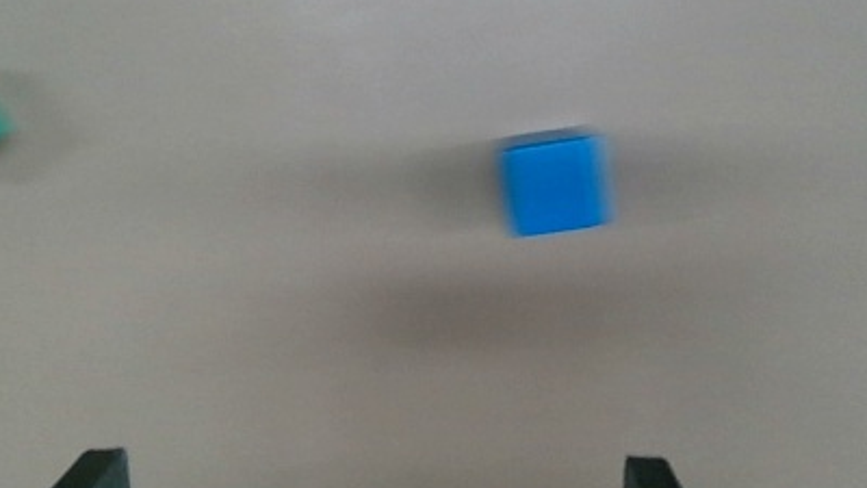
Q1. To grasp the blue cube seen at (x=551, y=170), what opening width is needed (inches)?
A1. 2.1 inches

Q2. At what distance from the camera does the blue cube seen at (x=551, y=170) appear (inches)?
A2. 17.7 inches

